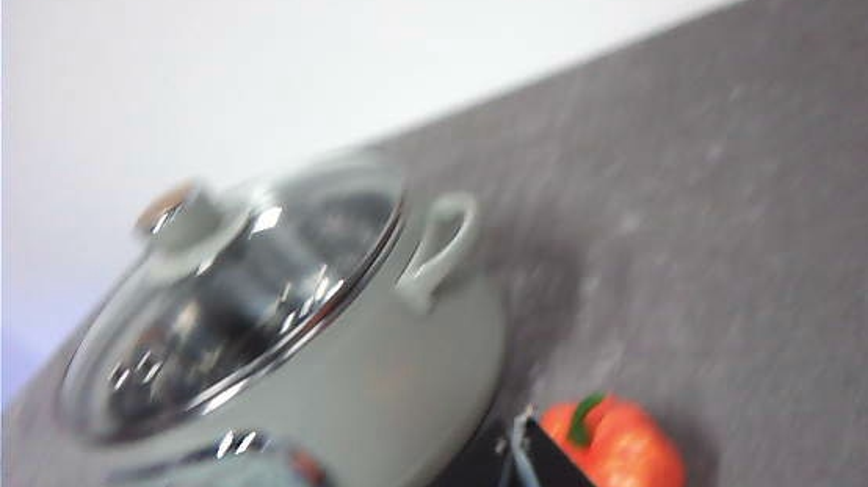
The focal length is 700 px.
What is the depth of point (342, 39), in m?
0.838
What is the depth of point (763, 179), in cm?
48.0
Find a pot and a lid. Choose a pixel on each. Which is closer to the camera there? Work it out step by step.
Pot: at (290, 364), depth ≈ 32.7 cm
Lid: at (190, 345), depth ≈ 49.1 cm
Comparison: 32.7 < 49.1
Closer to the camera: pot
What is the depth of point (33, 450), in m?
0.709
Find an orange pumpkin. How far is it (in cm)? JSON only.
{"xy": [614, 442], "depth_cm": 31.3}
